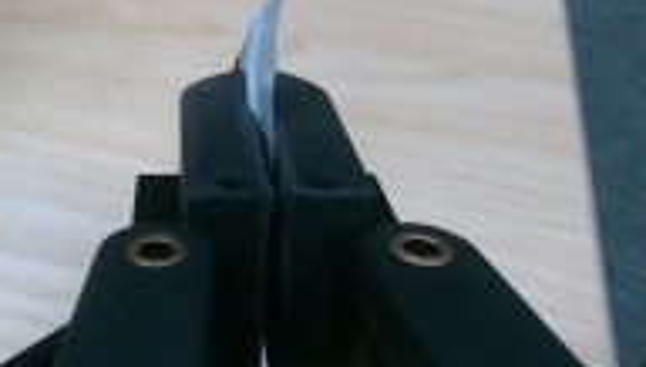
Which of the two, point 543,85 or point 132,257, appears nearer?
point 132,257

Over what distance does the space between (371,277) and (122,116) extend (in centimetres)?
20.3

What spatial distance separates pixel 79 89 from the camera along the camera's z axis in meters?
0.260

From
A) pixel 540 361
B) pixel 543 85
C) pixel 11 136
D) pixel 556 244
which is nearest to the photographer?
pixel 540 361

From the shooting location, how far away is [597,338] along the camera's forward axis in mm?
251

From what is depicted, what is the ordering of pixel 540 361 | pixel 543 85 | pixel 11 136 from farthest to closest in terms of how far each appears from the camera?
pixel 543 85
pixel 11 136
pixel 540 361

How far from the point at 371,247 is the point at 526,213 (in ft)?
0.669

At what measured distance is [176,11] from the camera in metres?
0.289

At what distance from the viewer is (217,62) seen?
0.280m

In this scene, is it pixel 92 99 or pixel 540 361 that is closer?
pixel 540 361

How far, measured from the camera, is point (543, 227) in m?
0.269

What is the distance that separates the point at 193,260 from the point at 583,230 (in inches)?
8.80

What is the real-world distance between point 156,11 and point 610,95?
107.0cm

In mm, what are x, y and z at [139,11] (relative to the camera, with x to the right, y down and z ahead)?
(-74, -70, 286)

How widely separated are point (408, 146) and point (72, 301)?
131 mm

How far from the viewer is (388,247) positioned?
76 millimetres

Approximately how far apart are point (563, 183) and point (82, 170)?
16.9cm

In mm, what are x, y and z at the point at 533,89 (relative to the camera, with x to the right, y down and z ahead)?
(79, -37, 302)

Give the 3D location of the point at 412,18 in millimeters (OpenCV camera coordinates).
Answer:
(36, -69, 312)

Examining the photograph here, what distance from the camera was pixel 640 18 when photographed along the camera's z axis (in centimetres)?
134.3

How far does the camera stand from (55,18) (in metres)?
0.276

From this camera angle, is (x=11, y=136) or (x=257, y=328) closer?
(x=257, y=328)

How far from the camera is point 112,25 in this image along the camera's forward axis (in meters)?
0.280
